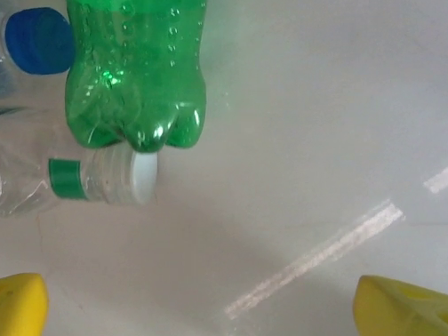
**Question:** To center the gripper's aim on the green-tinted plastic bottle at (137, 42), which vertical direction in the camera picture?
**Answer:** up

**Question:** How big is the sideways gap from the hand to the white cap at (144, 178), and which way in metres? A rough figure will do.
**Answer:** left: 0.03

**Question:** Project the fingertip-to-white cap at (144, 178) vector onto the approach axis: how long is it in metres? A rough figure will do. Number only.
**Answer:** 0.10

**Question:** Does reaching the green-tinted plastic bottle at (137, 42) mean moving the hand left or right?
**Answer:** left

